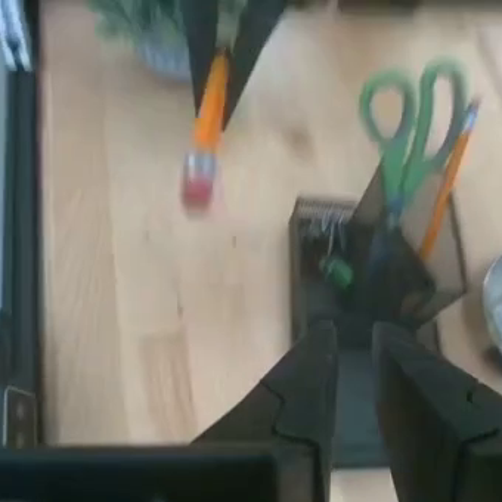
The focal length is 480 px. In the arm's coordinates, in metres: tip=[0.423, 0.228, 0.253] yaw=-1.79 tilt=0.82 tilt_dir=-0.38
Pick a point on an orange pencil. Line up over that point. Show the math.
Orange pencil: pixel (458, 152)
Going straight down, the gripper lands at: (274, 446)
Error right in the image ≈ 0.112 m
Error up in the image ≈ 0.185 m
Image right, in the arm's axes = (cos(yaw), sin(yaw)) = (cos(-1.79), sin(-1.79)) = (-0.217, -0.976)
Image up, in the arm's axes = (-sin(yaw), cos(yaw)) = (0.976, -0.217)
Move = error right × image right + error up × image up = 0.112 × (-0.217, -0.976) + 0.185 × (0.976, -0.217) = (0.156, -0.149) m
New position = tip + move = (0.423, 0.228) + (0.156, -0.149) = (0.579, 0.079) m
Distance to move = √(0.156² + (-0.149)²) = 0.216 m
Lined up to begin with (within 0.02 m)? 0.216 ≥ 0.02, so no
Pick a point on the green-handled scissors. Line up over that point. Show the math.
Green-handled scissors: pixel (409, 167)
Going straight down, the gripper lands at: (274, 446)
Error right in the image ≈ 0.082 m
Error up in the image ≈ 0.180 m
Image right, in the arm's axes = (cos(yaw), sin(yaw)) = (cos(-1.79), sin(-1.79)) = (-0.217, -0.976)
Image up, in the arm's axes = (-sin(yaw), cos(yaw)) = (0.976, -0.217)
Move = error right × image right + error up × image up = 0.082 × (-0.217, -0.976) + 0.180 × (0.976, -0.217) = (0.158, -0.119) m
New position = tip + move = (0.423, 0.228) + (0.158, -0.119) = (0.581, 0.109) m
Distance to move = √(0.158² + (-0.119)²) = 0.198 m
Lined up to begin with (within 0.02 m)? 0.198 ≥ 0.02, so no
